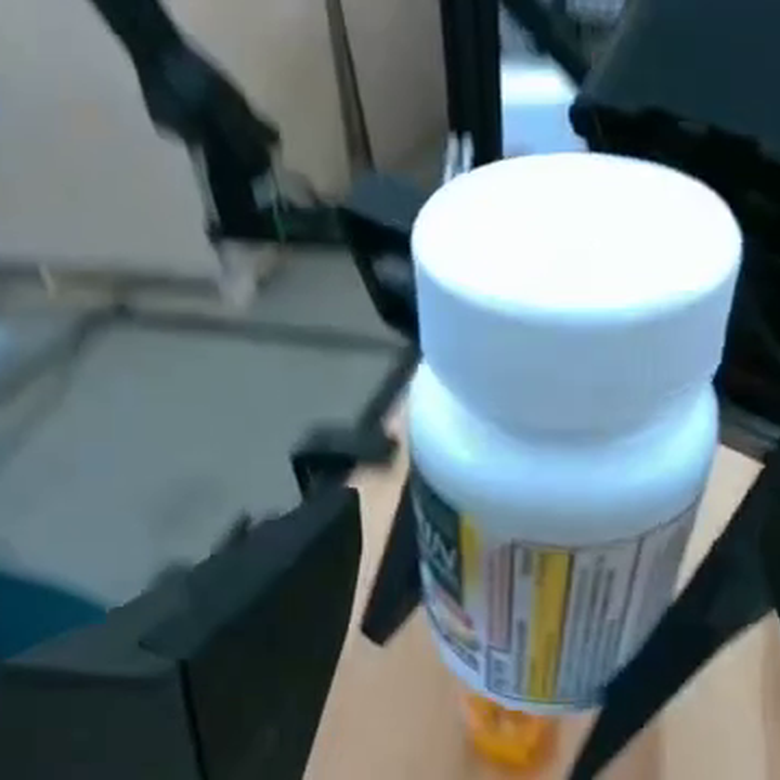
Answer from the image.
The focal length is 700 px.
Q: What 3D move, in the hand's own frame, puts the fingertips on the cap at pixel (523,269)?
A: Measured from the fingertips in the gripper frame, the cap at pixel (523,269) lies 7 mm to the left, 40 mm up and 13 mm back.
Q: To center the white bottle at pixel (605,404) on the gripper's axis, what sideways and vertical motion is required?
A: The horizontal and vertical correction to target the white bottle at pixel (605,404) is 4 mm to the right and 24 mm up.
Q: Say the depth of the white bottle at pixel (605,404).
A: The white bottle at pixel (605,404) has a depth from the camera of 87 mm.
